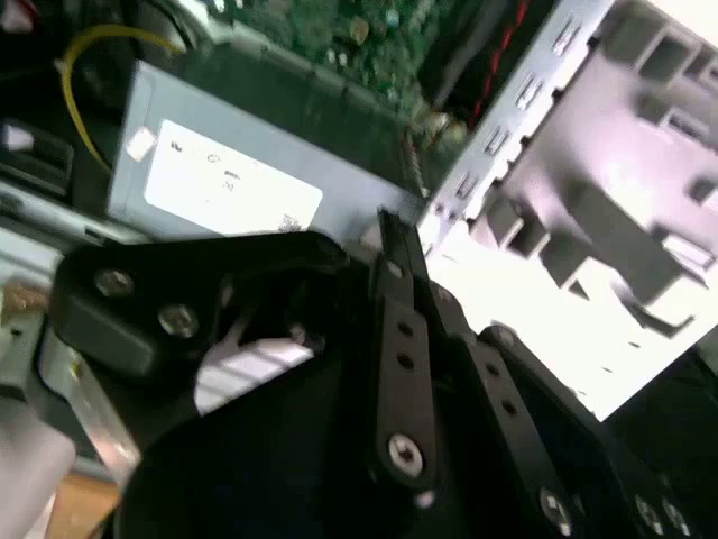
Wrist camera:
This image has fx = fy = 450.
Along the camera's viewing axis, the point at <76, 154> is 21.2 cm out.
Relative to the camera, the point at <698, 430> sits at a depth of 169.5 cm.
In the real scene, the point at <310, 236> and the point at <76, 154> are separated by 16.0 cm, point to point.
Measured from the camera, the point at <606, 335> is 45.0 cm away.
